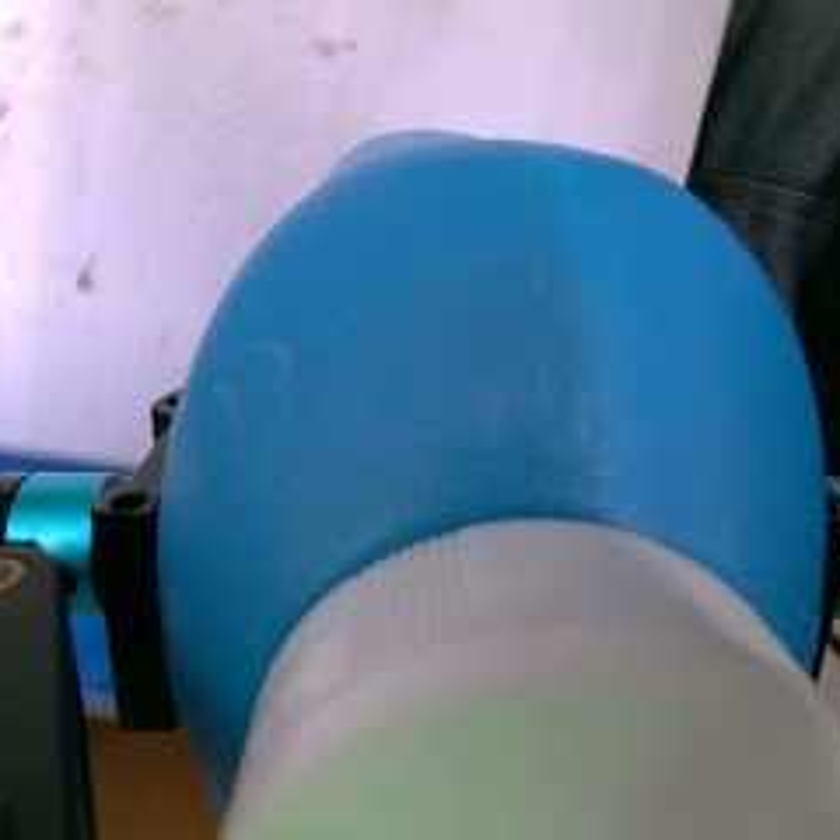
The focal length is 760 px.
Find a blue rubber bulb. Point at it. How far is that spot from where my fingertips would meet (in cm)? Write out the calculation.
Where the fingertips would meet: at (436, 470), depth ≈ 11.4 cm
Blue rubber bulb: at (502, 348), depth ≈ 7.8 cm
Forward = object depth − fingertip depth = 7.8 − 11.4 = -3.6 cm
Right of the fingertips ≈ 0.4 cm
Down from the fingertips ≈ -1.5 cm
Total distance = √(forward² + right² + down²) = √((-3.6)² + 0.4² + (-1.5)²) = 3.9 cm
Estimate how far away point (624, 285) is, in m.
0.081
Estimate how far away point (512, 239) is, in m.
0.082
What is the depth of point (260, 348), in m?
0.084
